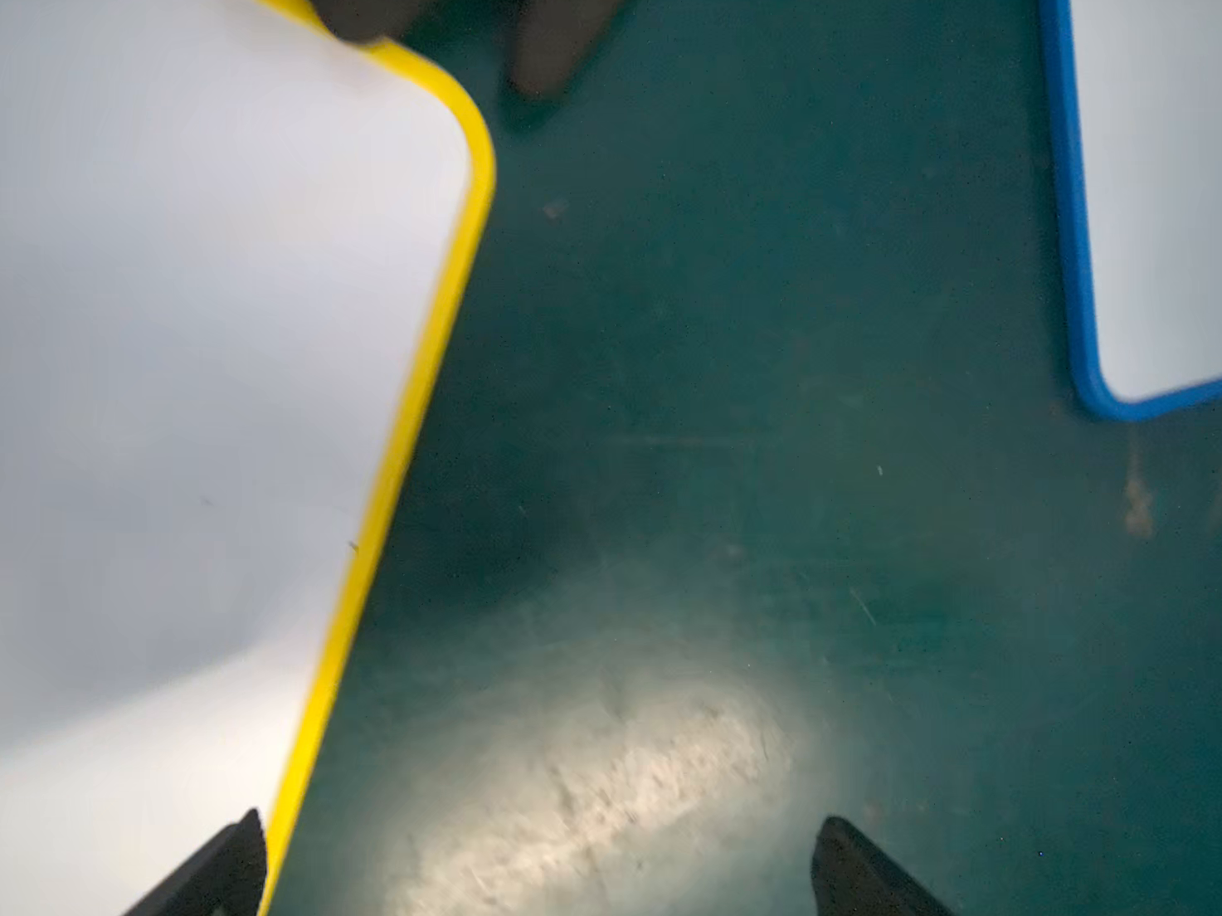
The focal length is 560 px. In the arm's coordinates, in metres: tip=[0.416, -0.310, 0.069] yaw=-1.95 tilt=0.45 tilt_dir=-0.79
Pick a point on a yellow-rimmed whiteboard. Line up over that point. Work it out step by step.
Yellow-rimmed whiteboard: pixel (76, 407)
Where the gripper would land: (498, 687)
Gap right in the picture ~ -0.095 m
Gap up in the picture ~ 0.068 m
Picture right, in the arm's axes = (cos(yaw), sin(yaw)) = (cos(-1.95), sin(-1.95)) = (-0.370, -0.929)
Picture up, in the arm's axes = (-sin(yaw), cos(yaw)) = (0.929, -0.370)
Move = gap right * picture right + gap up * picture up = -0.095 * (-0.370, -0.929) + 0.068 * (0.929, -0.370) = (0.098, 0.063) m
New position = tip + move = (0.416, -0.310) + (0.098, 0.063) = (0.514, -0.247) m
Length of the move = sqrt(0.098**2 + 0.063**2) = 0.117 m
Lined up before moving (within 0.02 m)? 0.117 >= 0.02, so no
